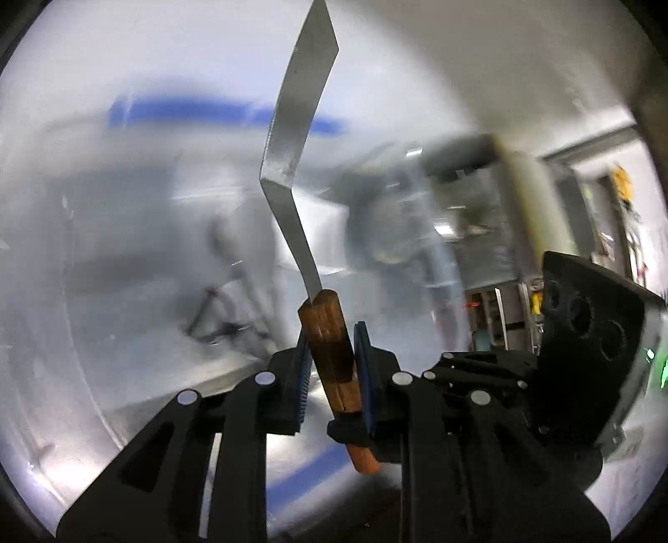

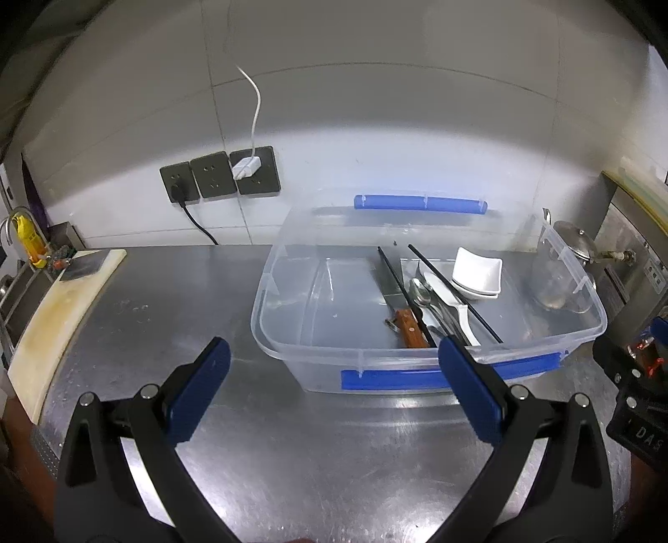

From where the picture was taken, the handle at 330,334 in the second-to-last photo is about 4.3 inches away.
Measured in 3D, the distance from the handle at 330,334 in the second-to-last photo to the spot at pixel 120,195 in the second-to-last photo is 10.2 inches.
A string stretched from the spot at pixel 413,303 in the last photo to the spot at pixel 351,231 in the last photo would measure 7.4 inches.
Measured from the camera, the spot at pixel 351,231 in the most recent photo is 19.2 inches away.
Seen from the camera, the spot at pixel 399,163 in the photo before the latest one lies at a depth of 14.8 inches.
